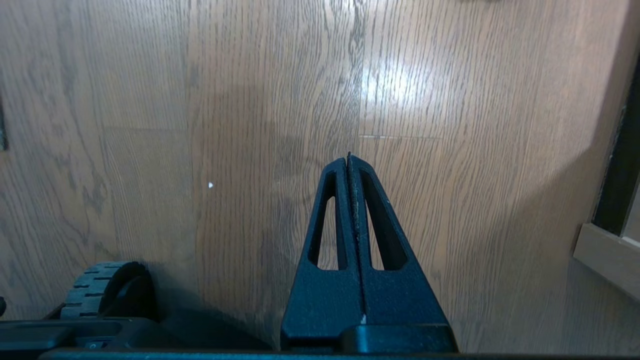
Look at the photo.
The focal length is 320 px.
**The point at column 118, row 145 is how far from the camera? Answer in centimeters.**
around 49 cm

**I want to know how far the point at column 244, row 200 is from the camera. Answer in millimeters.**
around 509 mm

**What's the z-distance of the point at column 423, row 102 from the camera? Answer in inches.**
around 18 in

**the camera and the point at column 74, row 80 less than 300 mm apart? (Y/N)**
N

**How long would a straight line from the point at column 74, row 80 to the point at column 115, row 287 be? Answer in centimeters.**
around 31 cm

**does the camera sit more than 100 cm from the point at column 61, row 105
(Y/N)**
N

